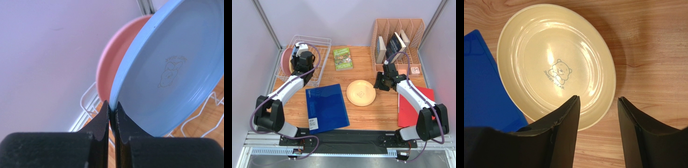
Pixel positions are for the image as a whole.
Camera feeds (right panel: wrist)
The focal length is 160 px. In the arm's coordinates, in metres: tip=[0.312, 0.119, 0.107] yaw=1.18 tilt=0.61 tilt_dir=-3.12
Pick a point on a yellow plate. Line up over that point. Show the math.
Yellow plate: pixel (554, 66)
Where the gripper would land: (611, 77)
Gap right in the image ≈ -0.098 m
Gap up in the image ≈ 0.005 m
Image right, in the arm's axes = (cos(yaw), sin(yaw)) = (cos(1.18), sin(1.18)) = (0.381, 0.925)
Image up, in the arm's axes = (-sin(yaw), cos(yaw)) = (-0.925, 0.381)
Move = gap right · image right + gap up · image up = -0.098 · (0.381, 0.925) + 0.005 · (-0.925, 0.381) = (-0.042, -0.089) m
New position = tip + move = (0.312, 0.119) + (-0.042, -0.089) = (0.270, 0.030) m
Length of the move = √((-0.042)² + (-0.089)²) = 0.098 m
Lined up already (within 0.02 m)? 0.098 ≥ 0.02, so no
